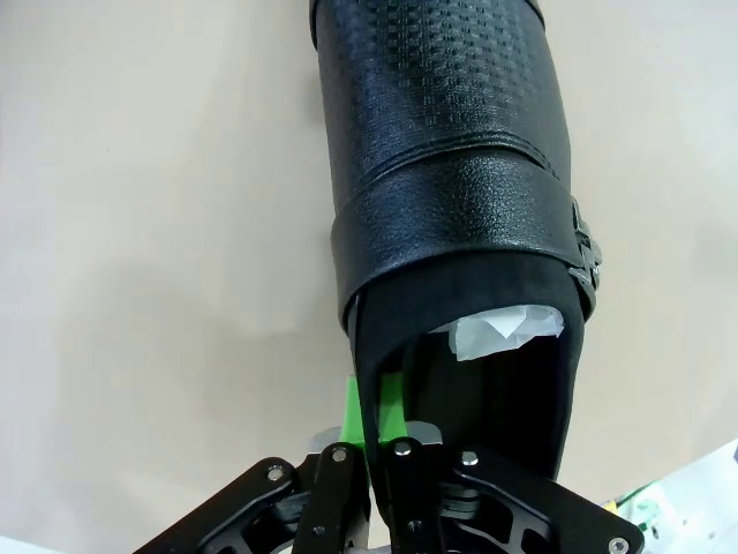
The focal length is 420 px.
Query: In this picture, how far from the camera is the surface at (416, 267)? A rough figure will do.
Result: 0.09 m
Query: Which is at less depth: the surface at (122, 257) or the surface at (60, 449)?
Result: the surface at (122, 257)
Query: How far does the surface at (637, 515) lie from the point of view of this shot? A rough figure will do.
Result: 0.41 m
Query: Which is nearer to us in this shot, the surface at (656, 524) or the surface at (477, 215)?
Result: the surface at (477, 215)
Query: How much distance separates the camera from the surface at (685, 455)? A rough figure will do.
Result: 0.24 m
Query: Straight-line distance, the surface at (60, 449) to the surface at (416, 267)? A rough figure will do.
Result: 0.27 m
